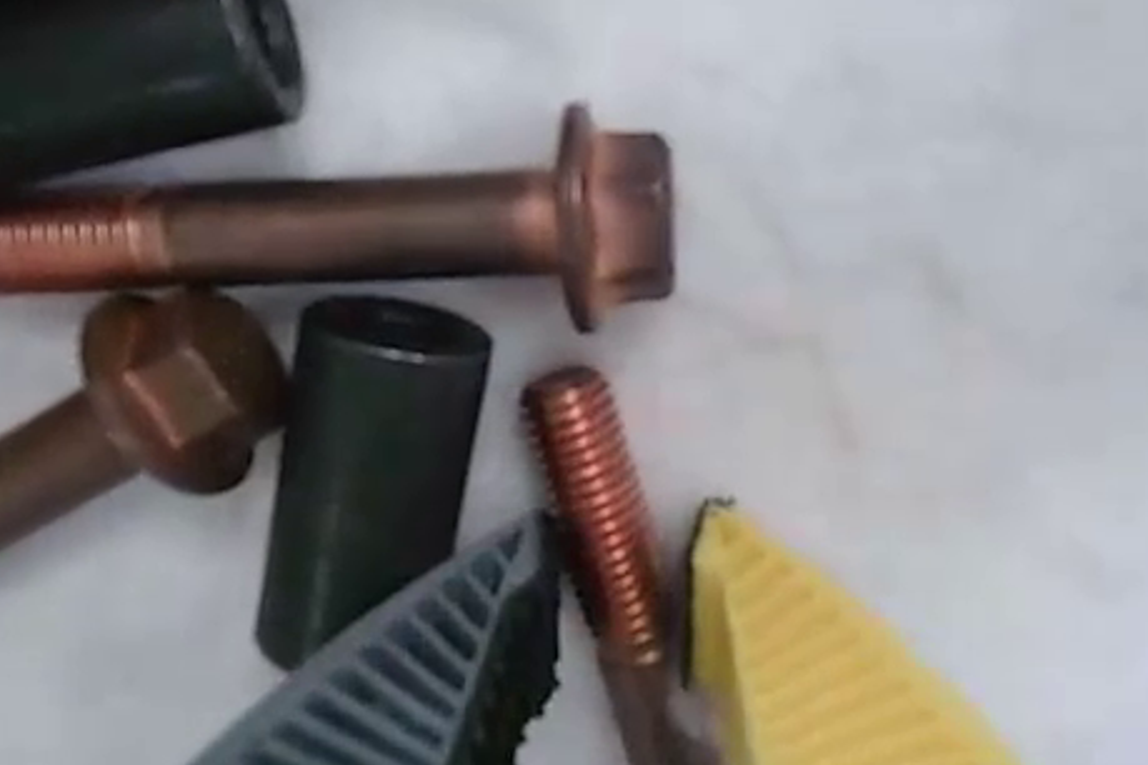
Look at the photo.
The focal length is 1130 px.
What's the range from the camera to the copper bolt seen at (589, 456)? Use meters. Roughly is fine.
0.11 meters
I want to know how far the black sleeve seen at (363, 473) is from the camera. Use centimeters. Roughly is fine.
10 centimeters
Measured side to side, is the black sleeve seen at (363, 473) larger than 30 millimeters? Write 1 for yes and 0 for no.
0
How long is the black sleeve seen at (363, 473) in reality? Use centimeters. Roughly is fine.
3 centimeters
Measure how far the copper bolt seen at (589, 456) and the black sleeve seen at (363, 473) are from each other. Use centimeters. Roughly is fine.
2 centimeters
